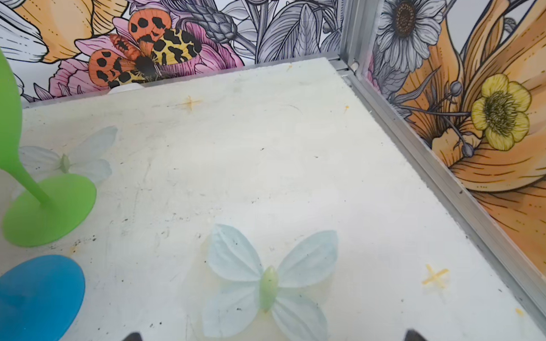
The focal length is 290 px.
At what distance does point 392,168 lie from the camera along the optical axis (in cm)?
27.9

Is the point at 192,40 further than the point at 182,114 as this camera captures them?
Yes

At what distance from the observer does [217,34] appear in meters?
0.41

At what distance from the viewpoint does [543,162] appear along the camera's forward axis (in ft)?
0.79

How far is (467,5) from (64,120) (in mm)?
447

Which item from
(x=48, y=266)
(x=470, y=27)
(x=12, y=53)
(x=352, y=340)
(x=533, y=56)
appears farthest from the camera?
(x=12, y=53)

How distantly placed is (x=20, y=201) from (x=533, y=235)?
0.47m

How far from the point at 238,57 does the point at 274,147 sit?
0.20 metres

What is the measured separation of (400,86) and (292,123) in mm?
182

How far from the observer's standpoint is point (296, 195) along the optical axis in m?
0.26

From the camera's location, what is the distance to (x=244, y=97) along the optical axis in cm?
36.1

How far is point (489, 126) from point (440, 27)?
0.12 m

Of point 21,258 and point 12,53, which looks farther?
point 12,53

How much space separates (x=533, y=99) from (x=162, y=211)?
32.8 centimetres

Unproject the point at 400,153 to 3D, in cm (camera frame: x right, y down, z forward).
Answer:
(13.0, -1.5, 29.2)

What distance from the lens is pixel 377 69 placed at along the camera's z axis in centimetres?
44.2

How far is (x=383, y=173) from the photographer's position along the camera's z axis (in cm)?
27.5

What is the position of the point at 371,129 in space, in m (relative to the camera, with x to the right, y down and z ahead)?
(0.109, -0.041, 0.317)

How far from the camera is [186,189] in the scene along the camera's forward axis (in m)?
0.27

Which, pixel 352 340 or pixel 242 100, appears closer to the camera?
pixel 352 340

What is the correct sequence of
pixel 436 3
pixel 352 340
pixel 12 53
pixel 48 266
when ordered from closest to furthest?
1. pixel 352 340
2. pixel 48 266
3. pixel 436 3
4. pixel 12 53

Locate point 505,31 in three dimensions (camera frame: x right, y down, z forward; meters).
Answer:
(0.203, -0.114, 0.256)

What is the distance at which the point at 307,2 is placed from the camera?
0.41 m
